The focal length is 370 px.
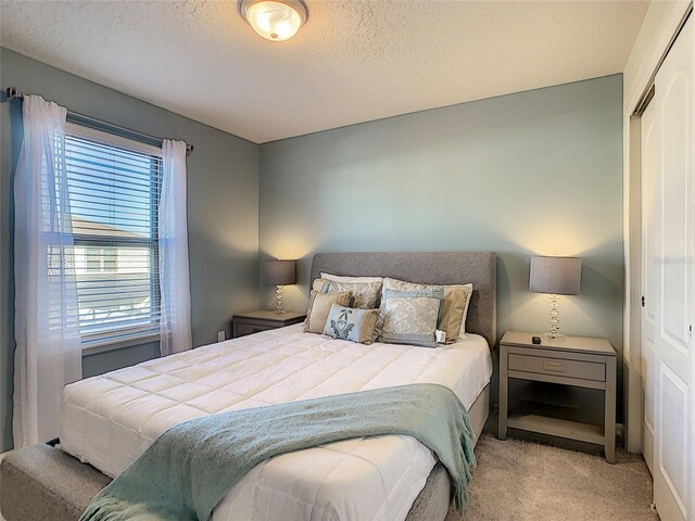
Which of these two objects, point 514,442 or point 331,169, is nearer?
point 514,442

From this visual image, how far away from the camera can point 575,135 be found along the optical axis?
2760 millimetres

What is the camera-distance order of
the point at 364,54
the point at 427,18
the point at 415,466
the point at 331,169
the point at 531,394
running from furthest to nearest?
1. the point at 331,169
2. the point at 531,394
3. the point at 364,54
4. the point at 427,18
5. the point at 415,466

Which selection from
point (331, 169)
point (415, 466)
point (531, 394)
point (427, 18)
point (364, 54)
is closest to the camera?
point (415, 466)

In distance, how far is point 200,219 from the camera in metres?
3.58

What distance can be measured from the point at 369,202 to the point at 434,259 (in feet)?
2.92

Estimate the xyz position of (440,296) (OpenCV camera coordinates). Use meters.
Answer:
(0.68, 0.27, 2.71)

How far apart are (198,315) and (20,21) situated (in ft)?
7.97

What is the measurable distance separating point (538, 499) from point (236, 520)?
1.66 m

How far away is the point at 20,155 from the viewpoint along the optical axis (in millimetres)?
2354

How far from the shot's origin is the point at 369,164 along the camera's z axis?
3568mm

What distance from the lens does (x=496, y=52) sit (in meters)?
2.36

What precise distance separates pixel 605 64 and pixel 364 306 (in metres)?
2.39

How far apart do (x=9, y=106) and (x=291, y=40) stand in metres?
1.84

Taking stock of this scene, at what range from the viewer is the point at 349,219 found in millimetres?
3691

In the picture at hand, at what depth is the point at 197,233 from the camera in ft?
11.7

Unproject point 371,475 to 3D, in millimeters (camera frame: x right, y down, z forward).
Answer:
(71, 624, 1070)

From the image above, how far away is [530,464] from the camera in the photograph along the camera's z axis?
2287 millimetres

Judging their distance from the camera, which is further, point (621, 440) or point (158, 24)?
point (621, 440)

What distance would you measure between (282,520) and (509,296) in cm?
248

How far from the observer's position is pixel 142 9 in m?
1.94

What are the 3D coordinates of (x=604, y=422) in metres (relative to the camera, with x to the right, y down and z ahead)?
(1.72, 1.08, 2.47)

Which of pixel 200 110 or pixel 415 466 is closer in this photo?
pixel 415 466
